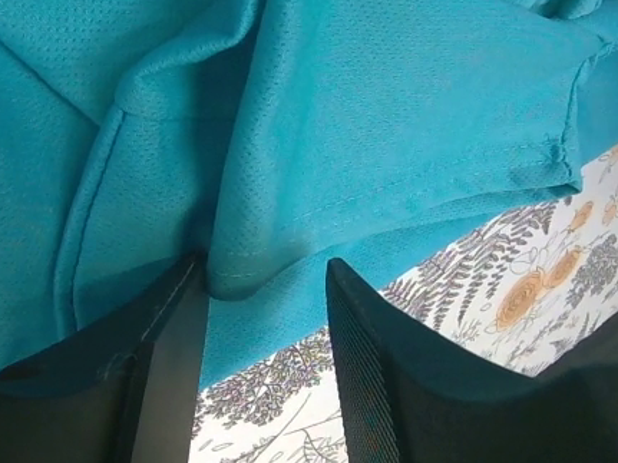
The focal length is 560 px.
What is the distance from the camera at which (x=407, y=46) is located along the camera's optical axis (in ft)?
0.44

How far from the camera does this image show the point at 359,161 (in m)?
0.15

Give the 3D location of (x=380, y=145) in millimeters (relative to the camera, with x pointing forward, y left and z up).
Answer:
(149, -19, 23)

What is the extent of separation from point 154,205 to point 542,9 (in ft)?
0.43

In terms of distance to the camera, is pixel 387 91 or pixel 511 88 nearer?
pixel 387 91

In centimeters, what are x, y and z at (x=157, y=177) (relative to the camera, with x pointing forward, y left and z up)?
(12.4, 3.4, 1.2)

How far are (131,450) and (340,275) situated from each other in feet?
0.21

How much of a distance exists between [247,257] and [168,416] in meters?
0.05

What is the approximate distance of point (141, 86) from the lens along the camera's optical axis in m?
0.11

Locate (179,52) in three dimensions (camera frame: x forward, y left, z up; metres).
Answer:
(0.108, 0.026, 0.036)

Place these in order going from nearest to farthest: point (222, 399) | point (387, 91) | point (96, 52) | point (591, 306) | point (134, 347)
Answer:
point (134, 347) → point (96, 52) → point (387, 91) → point (222, 399) → point (591, 306)

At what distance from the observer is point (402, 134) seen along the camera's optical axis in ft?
0.50

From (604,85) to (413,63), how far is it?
134 mm

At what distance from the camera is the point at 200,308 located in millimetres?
132

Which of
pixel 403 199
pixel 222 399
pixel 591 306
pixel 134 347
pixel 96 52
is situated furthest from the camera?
pixel 591 306

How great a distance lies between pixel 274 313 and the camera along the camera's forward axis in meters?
0.16

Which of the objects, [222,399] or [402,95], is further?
[222,399]

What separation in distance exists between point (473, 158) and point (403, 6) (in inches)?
2.66

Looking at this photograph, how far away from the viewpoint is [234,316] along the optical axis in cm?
15.4

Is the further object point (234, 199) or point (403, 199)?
point (403, 199)

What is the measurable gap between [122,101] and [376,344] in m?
0.07

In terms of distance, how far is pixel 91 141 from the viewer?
0.12m

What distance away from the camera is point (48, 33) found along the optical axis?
0.322 ft
